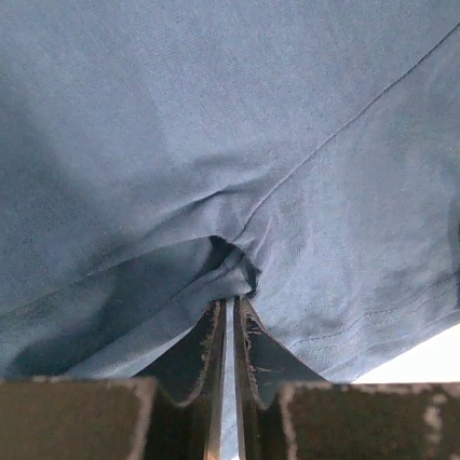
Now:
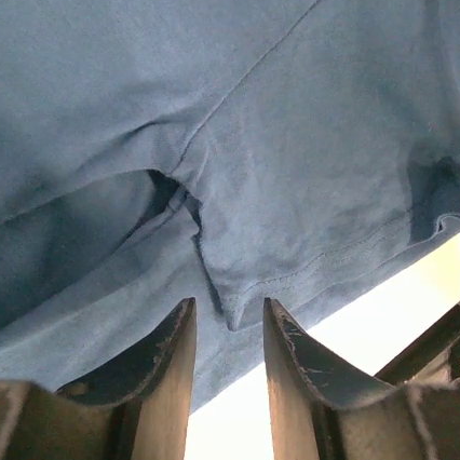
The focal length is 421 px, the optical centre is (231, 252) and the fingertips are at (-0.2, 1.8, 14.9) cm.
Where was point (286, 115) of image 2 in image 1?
[348, 186]
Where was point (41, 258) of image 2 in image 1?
[99, 313]
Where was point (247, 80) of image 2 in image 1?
[316, 156]
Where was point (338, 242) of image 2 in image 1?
[383, 303]
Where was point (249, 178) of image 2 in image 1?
[307, 245]
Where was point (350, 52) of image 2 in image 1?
[417, 130]
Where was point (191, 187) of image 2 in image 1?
[252, 255]
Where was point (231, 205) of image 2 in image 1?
[286, 271]
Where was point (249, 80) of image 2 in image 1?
[318, 156]
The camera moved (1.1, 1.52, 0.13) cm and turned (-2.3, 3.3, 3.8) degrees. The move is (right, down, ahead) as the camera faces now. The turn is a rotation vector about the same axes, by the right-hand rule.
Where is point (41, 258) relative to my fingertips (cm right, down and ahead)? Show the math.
Match in image 1: (99, 313)
Lens distortion: small
Corrected for the turn = (99, 313) rotated by (2.3, -3.3, -3.8) degrees = (77, 306)
Parallax in y = 306 − 258 = 48 px
Pixels from centre = 306 − 252 = 54 px
Depth = (focal length × move down − pixels from centre × move ahead) / parallax = (421 × 1.52 − 54 × 0.13) / 48 = (639.92 − 7.02) / 48 = 632.9 / 48 = 13.2 cm
Right of the camera = (x − centre x) × depth / focal length = (41 − 231) × 13.2 / 421 = -6.0 cm
Down from the camera = (y − centre y) × depth / focal length = (258 − 252) × 13.2 / 421 = 0.2 cm
Offset = (right, down, depth) − fingertips = (-6.0, 0.2, 13.2) − (-0.2, 1.8, 14.9) = (-5.8, -1.6, -1.7) cm
If I closed now, would that point be between the fingertips? no
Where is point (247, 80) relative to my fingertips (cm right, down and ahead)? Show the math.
Match in image 1: (316, 156)
Lens distortion: small
Corrected for the turn = (316, 156) rotated by (2.3, -3.3, -3.8) degrees = (285, 134)
Parallax in y = 134 − 80 = 54 px
Pixels from centre = 134 − 252 = -118 px
Depth = (focal length × move down − pixels from centre × move ahead) / parallax = (421 × 1.52 − (-118) × 0.13) / 54 = (639.92 − (-15.34)) / 54 = 655.26 / 54 = 12.1 cm
Right of the camera = (x − centre x) × depth / focal length = (247 − 231) × 12.1 / 421 = 0.5 cm
Down from the camera = (y − centre y) × depth / focal length = (80 − 252) × 12.1 / 421 = -4.9 cm
Offset = (right, down, depth) − fingertips = (0.5, -4.9, 12.1) − (-0.2, 1.8, 14.9) = (0.7, -6.7, -2.8) cm
If I closed now, would that point be between the fingertips? no
